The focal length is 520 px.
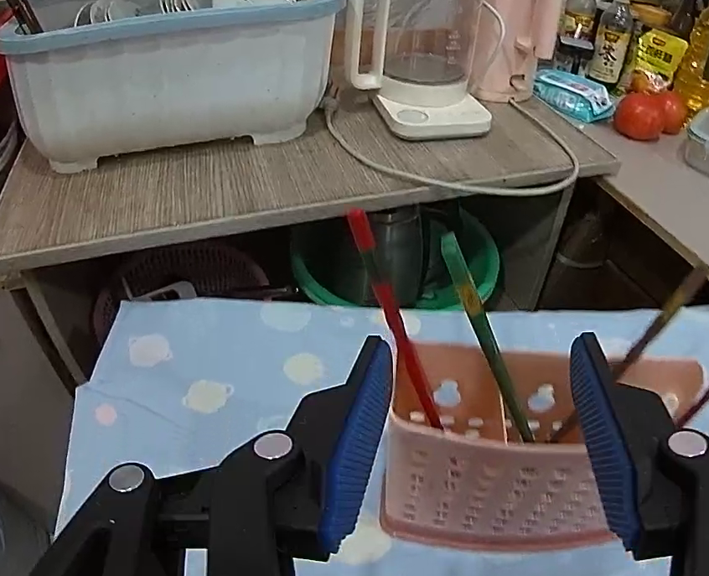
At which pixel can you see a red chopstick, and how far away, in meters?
(390, 318), 0.269 meters

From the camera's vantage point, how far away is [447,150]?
2.031ft

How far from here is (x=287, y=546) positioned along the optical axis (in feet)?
0.243

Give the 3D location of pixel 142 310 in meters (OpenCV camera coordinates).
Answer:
(-0.221, 0.029, 0.502)

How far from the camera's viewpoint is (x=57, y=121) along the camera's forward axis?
481 millimetres

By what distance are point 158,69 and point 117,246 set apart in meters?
0.183

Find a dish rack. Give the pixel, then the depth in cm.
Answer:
(168,70), 48.3 cm

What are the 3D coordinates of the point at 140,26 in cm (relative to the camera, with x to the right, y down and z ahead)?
(-22.5, -23.9, 43.1)

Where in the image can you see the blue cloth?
(210, 389)

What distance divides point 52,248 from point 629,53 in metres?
1.016

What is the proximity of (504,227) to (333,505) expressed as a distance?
837 mm

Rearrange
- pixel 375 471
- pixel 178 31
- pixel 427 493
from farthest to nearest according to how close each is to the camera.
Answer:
pixel 178 31 → pixel 375 471 → pixel 427 493

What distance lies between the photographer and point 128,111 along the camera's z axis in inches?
19.83

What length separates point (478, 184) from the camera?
57.1 centimetres

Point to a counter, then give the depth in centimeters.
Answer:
[244, 188], 54.3 centimeters

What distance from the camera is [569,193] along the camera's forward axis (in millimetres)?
709

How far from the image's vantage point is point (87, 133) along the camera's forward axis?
1.663 ft

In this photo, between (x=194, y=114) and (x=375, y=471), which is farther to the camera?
(x=194, y=114)

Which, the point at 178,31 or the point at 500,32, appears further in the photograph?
the point at 500,32

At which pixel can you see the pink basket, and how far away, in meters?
[499, 485], 0.264 meters

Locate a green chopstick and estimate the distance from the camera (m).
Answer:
(478,330), 0.262 m

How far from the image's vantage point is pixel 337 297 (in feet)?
2.746

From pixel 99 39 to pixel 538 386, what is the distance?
1.610 feet
